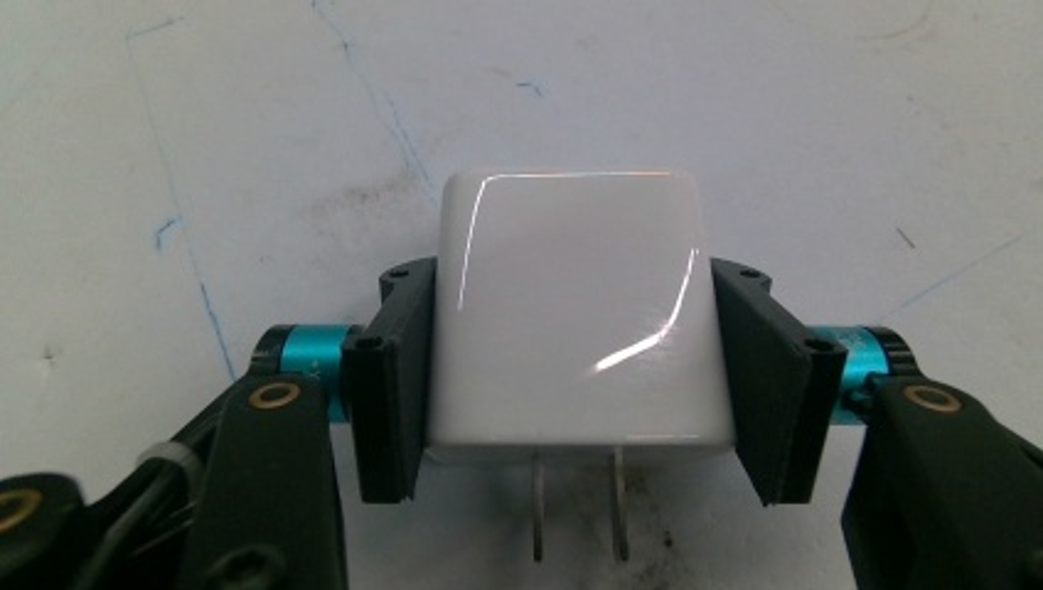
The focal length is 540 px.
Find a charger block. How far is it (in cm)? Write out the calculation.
Position in the image: (576, 362)
Opposite edges: (436, 315), (717, 315)
Apparent span = 717 - 436 = 281 px
Real span ~ 4.1 cm
Depth = focal length * real span / apparent span = 540 * 4.1 / 281 = 7.9 cm
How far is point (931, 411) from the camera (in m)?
0.062
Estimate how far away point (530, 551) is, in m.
0.096
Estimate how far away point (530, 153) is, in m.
0.132
